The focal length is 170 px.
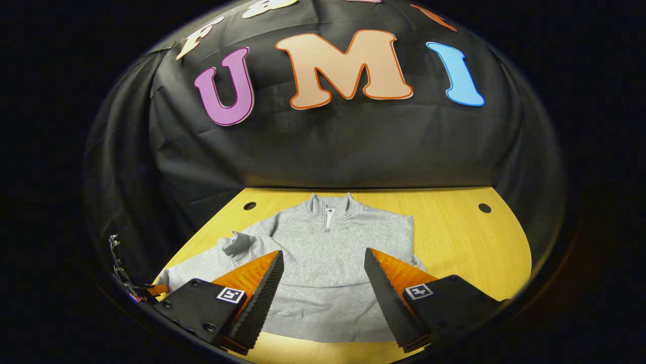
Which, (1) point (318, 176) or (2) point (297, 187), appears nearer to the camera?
(1) point (318, 176)

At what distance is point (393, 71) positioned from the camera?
32.2cm

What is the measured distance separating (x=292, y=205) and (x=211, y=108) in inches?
19.96

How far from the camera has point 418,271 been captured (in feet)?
0.288

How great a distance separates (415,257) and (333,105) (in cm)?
46.9

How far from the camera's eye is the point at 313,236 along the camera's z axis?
0.366 meters

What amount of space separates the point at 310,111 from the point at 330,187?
28.8cm

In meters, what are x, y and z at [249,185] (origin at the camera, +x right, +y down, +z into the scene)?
(-0.318, -0.006, 0.640)

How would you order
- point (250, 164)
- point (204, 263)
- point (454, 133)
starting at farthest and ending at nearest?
point (250, 164) > point (454, 133) > point (204, 263)

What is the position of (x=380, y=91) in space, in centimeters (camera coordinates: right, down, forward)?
(16.2, -30.8, 36.6)

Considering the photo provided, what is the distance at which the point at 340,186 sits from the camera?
21.42 inches

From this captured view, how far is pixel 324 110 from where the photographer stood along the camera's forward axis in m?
0.420

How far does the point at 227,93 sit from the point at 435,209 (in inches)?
30.77

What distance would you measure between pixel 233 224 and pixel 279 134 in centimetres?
36.9

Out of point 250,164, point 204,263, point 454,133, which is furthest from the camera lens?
point 250,164

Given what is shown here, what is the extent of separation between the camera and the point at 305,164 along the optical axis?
52.5 cm

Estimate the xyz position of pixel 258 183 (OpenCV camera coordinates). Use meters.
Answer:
(-0.267, -0.012, 0.624)

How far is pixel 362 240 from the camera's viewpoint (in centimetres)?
32.5

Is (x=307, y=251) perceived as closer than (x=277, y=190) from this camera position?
Yes

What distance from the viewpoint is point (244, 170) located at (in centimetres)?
58.9

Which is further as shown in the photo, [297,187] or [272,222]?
[297,187]

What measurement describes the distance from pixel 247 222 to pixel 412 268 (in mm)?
498

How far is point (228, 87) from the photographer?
0.372 meters
